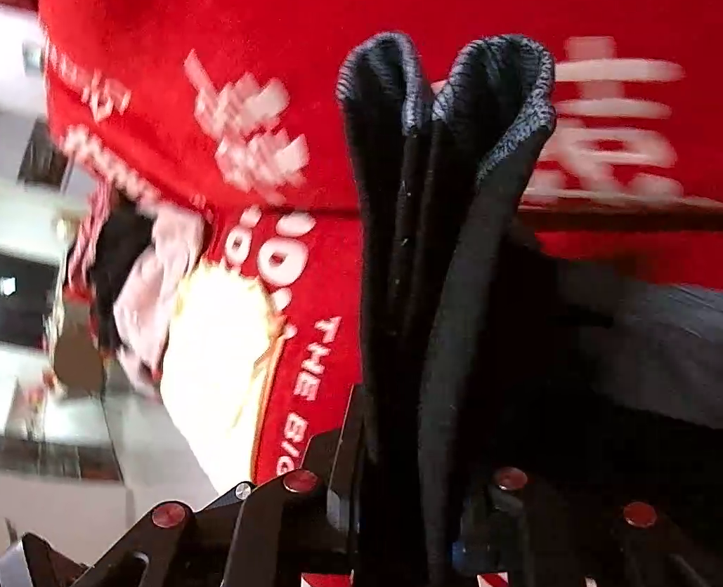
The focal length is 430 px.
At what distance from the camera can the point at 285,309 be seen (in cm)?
54.8

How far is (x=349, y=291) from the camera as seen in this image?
1.506ft

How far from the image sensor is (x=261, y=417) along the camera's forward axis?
529 millimetres

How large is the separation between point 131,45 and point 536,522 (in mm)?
584

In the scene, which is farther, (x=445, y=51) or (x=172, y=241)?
(x=172, y=241)

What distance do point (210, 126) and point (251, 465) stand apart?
1.398ft

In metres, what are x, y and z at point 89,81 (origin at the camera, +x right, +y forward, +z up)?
(-0.475, 0.565, 0.355)

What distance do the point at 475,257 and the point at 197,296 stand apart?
821mm

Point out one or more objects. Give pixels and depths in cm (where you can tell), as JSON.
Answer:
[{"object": "pants", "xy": [432, 302]}, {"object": "pale cream garment", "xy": [221, 351], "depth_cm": 66.8}]

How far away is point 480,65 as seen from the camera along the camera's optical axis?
0.270 feet

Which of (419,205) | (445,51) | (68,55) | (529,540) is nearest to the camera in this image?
(529,540)

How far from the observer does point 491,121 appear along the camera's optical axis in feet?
0.276

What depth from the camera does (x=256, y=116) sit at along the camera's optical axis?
399 mm

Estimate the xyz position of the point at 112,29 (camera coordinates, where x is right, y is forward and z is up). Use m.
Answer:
(-0.322, 0.399, 0.323)

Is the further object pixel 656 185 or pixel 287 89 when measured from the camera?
pixel 287 89

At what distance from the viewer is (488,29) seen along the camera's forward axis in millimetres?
189

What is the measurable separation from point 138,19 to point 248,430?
526mm

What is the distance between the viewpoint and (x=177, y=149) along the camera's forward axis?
613 mm
